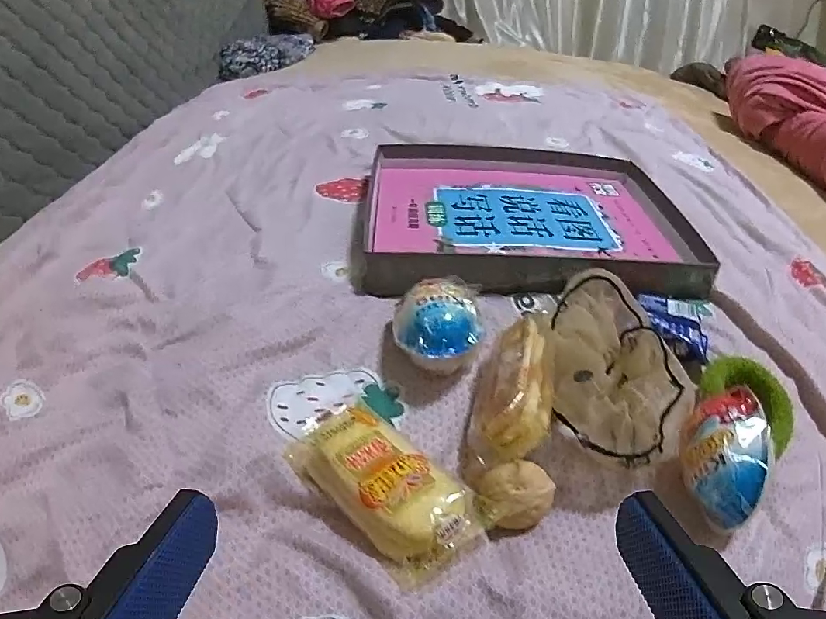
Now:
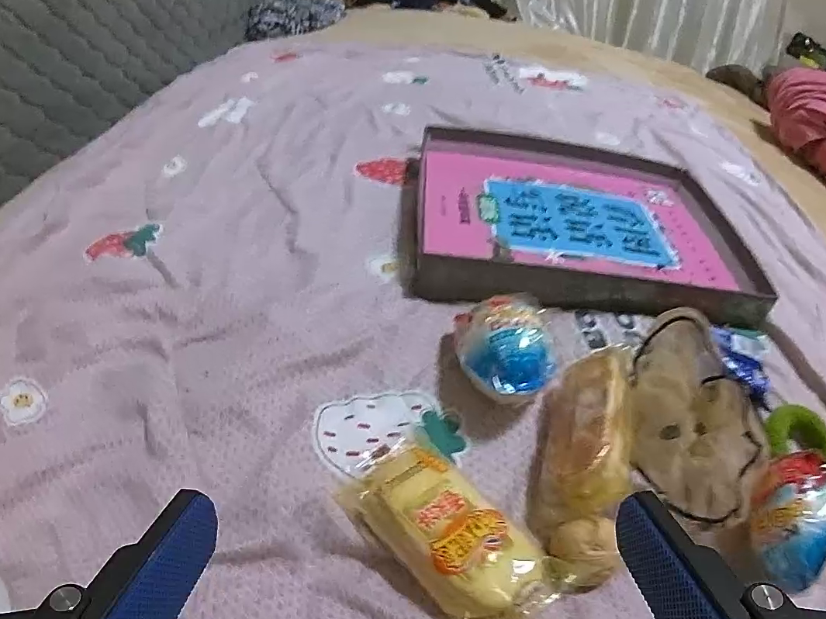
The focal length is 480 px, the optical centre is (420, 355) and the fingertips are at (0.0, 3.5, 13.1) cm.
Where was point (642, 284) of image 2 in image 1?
[581, 264]
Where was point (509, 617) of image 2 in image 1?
[438, 551]
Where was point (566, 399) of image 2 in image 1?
[492, 362]
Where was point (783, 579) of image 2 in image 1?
[720, 513]
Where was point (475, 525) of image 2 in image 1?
[399, 466]
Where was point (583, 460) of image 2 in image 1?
[501, 407]
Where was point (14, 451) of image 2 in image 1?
[14, 439]
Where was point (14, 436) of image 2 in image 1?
[15, 429]
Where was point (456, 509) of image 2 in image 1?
[382, 453]
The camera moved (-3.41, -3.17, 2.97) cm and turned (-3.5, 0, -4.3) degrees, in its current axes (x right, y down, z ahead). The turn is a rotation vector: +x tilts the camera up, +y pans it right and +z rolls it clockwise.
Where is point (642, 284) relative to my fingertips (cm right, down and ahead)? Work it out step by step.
Match in image 1: (581, 264)
Lens distortion: too large to triangulate
Depth by eye ≈ 31.5 cm
Right of the camera ≈ 15.9 cm
Down from the camera ≈ -5.1 cm
Offset = (right, down, depth) − fingertips = (15.9, -5.1, 31.5) − (0.0, 3.5, 13.1) = (15.9, -8.6, 18.4) cm
Between the fingers? no
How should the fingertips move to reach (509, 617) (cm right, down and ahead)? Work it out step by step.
Match in image 1: (438, 551)
Lens distortion: too large to triangulate
Depth by eye ≈ 16.5 cm
Right of the camera ≈ 3.5 cm
Down from the camera ≈ 10.2 cm
Offset = (right, down, depth) − fingertips = (3.5, 10.2, 16.5) − (0.0, 3.5, 13.1) = (3.5, 6.7, 3.4) cm
Between the fingers? no
